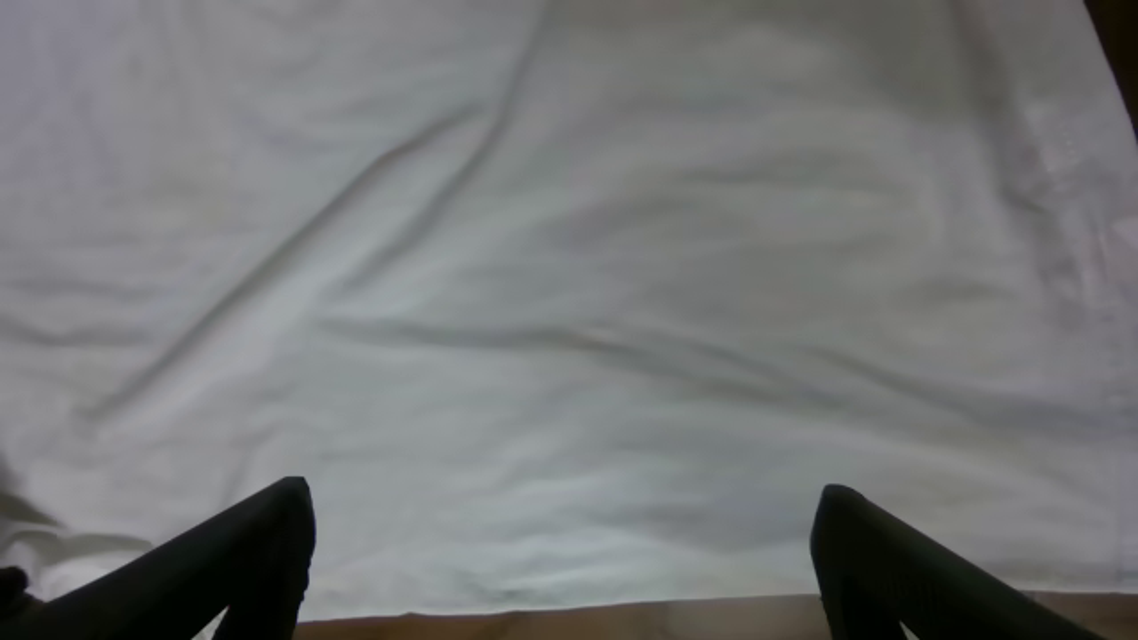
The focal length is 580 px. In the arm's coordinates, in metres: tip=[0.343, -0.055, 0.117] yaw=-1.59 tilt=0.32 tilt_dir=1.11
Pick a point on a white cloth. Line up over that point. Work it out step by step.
White cloth: at (575, 269)
Going straight down, the gripper lands at: (665, 317)
Offset right in the image ≈ -0.034 m
Offset up in the image ≈ 0.016 m
Image right, in the arm's axes = (cos(yaw), sin(yaw)) = (cos(-1.59), sin(-1.59)) = (-0.019, -1.000)
Image up, in the arm's axes = (-sin(yaw), cos(yaw)) = (1.000, -0.019)
Move = offset right · image right + offset up · image up = -0.034 · (-0.019, -1.000) + 0.016 · (1.000, -0.019) = (0.017, 0.034) m
New position = tip + move = (0.343, -0.055) + (0.017, 0.034) = (0.360, -0.021) m
Length of the move = √(0.017² + 0.034²) = 0.038 m
Lined up before moving (within 0.02 m)? 0.038 ≥ 0.02, so no
